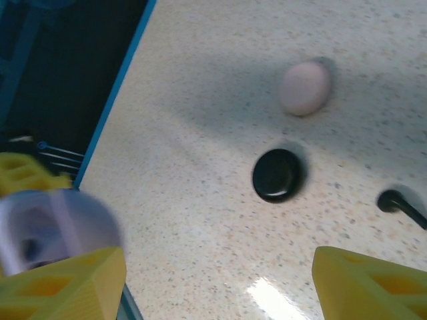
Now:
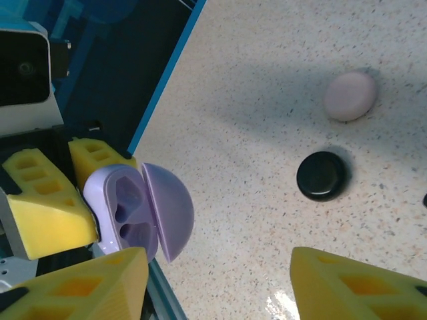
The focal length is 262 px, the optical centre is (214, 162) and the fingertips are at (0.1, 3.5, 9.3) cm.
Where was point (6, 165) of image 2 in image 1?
out of view
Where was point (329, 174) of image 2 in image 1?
[284, 173]
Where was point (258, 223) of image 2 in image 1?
[216, 225]
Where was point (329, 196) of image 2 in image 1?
[284, 197]
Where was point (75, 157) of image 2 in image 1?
out of view
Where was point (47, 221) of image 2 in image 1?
out of view
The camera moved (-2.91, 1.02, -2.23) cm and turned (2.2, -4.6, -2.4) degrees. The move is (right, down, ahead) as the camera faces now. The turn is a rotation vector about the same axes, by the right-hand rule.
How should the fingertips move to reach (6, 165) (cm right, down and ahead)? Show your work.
Match in image 1: out of view, so can't triangulate
Depth ≈ 12.7 cm
Right of the camera = (x - centre x) × depth / focal length = (6 - 214) × 12.7 / 262 = -10.1 cm
Down from the camera = (y - centre y) × depth / focal length = (165 - 162) × 12.7 / 262 = 0.1 cm
From the fingertips = (right, down, depth) - fingertips = (-10.1, 0.1, 12.7) - (0.1, 3.5, 9.3) = (-10.2, -3.4, 3.4) cm
Is that point where the fingertips would close? no
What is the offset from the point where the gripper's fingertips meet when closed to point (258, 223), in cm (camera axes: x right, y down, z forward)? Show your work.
Match in image 1: (216, 225)
Lens distortion: small
Corrected for the turn = (216, 225) rotated by (-2.2, 4.6, 2.4) degrees = (234, 236)
Disparity in x = 234 - 258 = -24 px
Pixels from centre = 234 - 214 = 20 px
Depth = (focal length × move right - pixels from centre × move ahead) / disparity = (262 × (-2.91) - 20 × (-2.23)) / (-24) = (-762.42 - (-44.6)) / (-24) = -717.82 / (-24) = 29.9 cm
Right of the camera = (x - centre x) × depth / focal length = (258 - 214) × 29.9 / 262 = 5.0 cm
Down from the camera = (y - centre y) × depth / focal length = (223 - 162) × 29.9 / 262 = 7.0 cm
From the fingertips = (right, down, depth) - fingertips = (5.0, 7.0, 29.9) - (0.1, 3.5, 9.3) = (4.9, 3.5, 20.6) cm
Is that point where the fingertips would close? no
